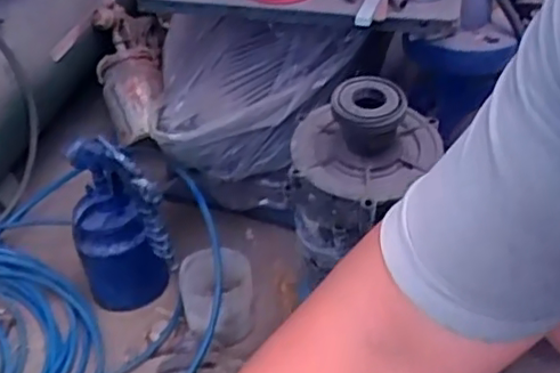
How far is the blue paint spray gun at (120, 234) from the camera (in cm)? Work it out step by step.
Edges: (98, 136), (137, 309)
Real size ≈ 22.6 cm
Size in the image = sqrt((137 - 98)^2 + (309 - 136)^2) = 177 px
Focal length ≈ 690 px
Distance from the camera = focal length * real size / size in the image = 690 * 22.6 / 177 = 88.1 cm
